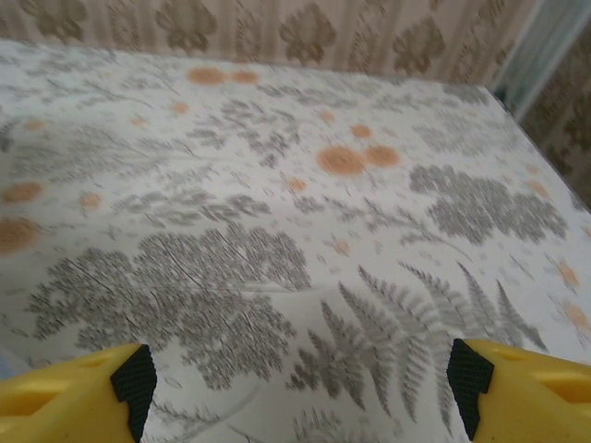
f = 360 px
> What is the distance between the spot at x=141, y=305 and the spot at x=133, y=212, measured point to point, in centimetres?
7.2 centimeters.
> What is the distance between the spot at x=240, y=51 and the spot at x=356, y=230, measured point to point, in centimetres?
29.6 centimeters.
> What is the distance between the spot at x=35, y=146 and the spot at x=452, y=301, measured point to point, in centimetres?
32.3 centimeters.
> Which is farther away in this picture, the spot at x=35, y=146 or the spot at x=452, y=301?
The spot at x=35, y=146.
